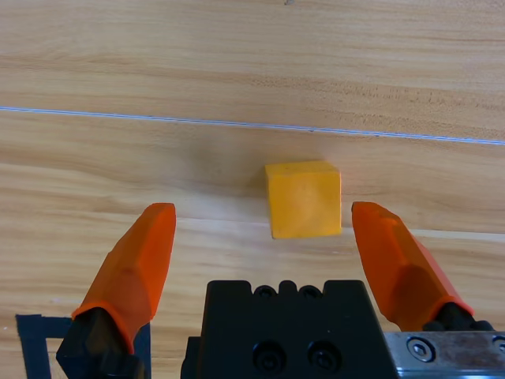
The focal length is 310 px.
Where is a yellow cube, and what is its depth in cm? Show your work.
Pixel: (304, 189)
Opposite edges: (269, 202), (340, 197)
Size in pixels = √((340 - 269)² + (202 - 197)²) = 71 px
Actual size ≈ 3.9 cm
Distance from the camera = focal length · actual size / size in pixels = 310 · 3.9 / 71 = 17.0 cm
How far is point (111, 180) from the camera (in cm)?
20.8
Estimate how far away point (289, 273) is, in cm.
22.9
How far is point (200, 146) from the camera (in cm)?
20.2
